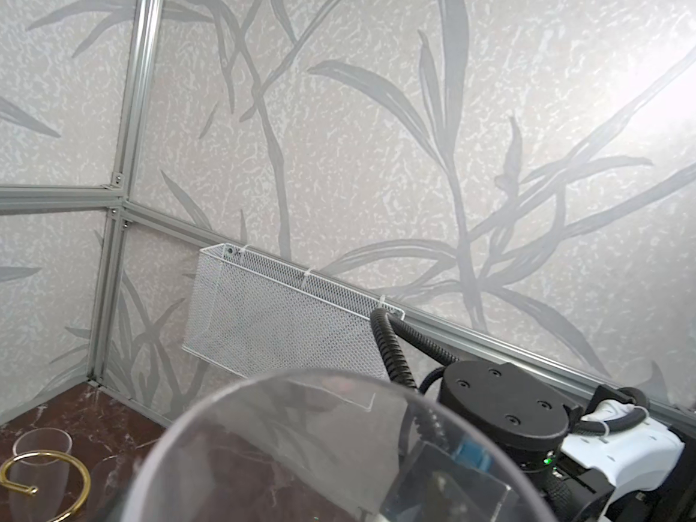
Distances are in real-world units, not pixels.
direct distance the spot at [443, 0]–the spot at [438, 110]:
0.145 m
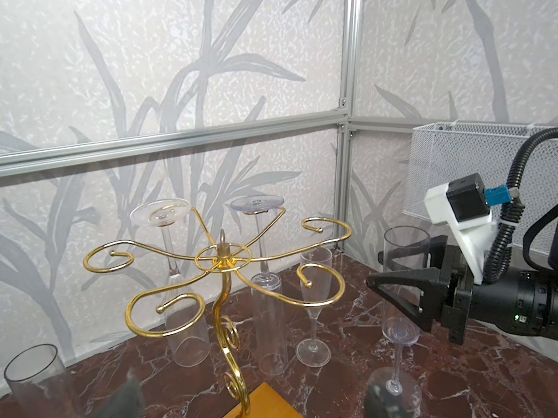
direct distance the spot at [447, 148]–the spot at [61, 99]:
0.755 m
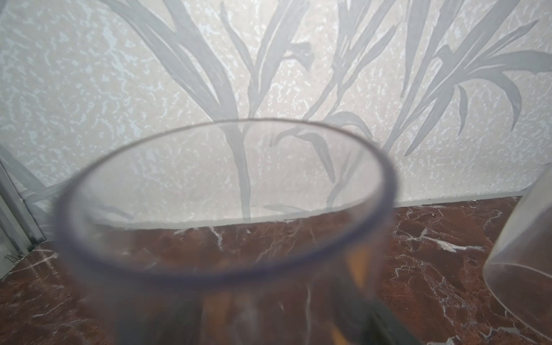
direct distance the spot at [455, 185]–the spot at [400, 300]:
0.363 m
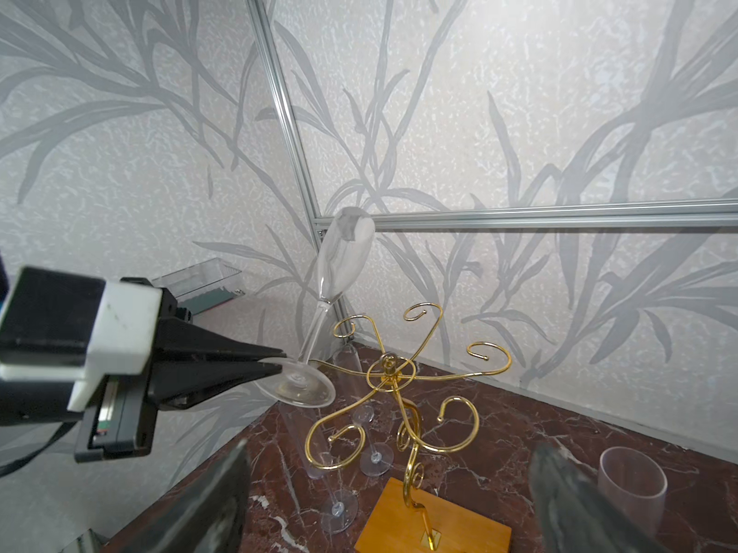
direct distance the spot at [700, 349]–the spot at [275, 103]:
1.047 m
